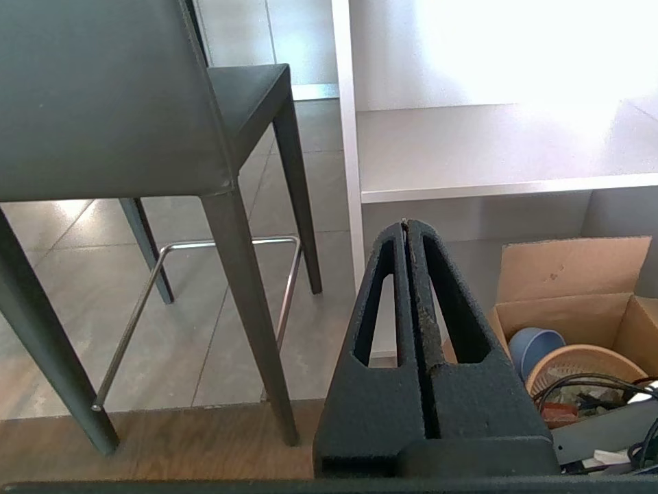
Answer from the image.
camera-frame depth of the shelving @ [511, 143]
The shelving @ [511, 143] sits about 66.4 cm away.
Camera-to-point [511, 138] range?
Roughly 67.7 cm from the viewpoint.
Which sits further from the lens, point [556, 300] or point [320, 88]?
point [320, 88]
